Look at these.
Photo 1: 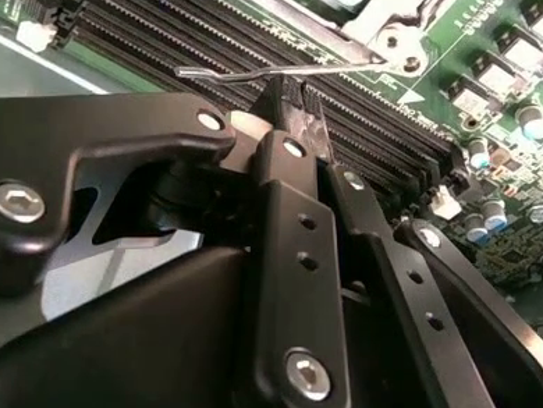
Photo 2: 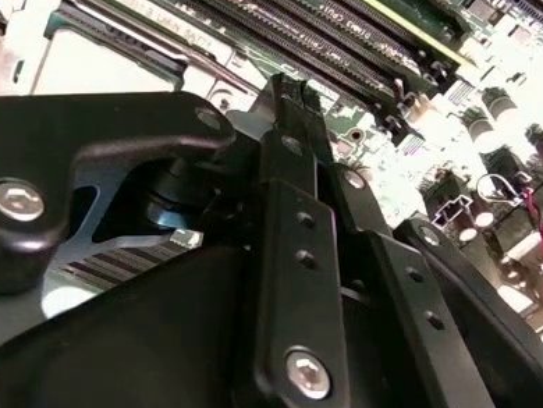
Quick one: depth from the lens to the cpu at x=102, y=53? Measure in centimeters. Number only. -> 16.2
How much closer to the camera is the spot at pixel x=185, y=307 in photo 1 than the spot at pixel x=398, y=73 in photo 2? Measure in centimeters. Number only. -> 9.2
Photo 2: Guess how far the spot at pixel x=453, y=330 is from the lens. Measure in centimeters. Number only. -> 9.3
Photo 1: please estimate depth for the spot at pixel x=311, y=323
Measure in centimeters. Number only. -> 7.7
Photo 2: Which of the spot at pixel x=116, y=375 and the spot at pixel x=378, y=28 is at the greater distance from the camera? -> spot at pixel x=378, y=28
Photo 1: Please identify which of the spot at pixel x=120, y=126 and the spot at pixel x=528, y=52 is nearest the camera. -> spot at pixel x=120, y=126
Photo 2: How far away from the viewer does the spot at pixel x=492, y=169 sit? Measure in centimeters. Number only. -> 19.5
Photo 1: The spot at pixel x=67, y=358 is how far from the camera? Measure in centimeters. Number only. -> 6.2
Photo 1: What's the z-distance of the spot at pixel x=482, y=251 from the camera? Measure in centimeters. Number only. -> 23.9
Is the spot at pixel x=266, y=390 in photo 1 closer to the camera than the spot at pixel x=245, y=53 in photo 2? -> yes
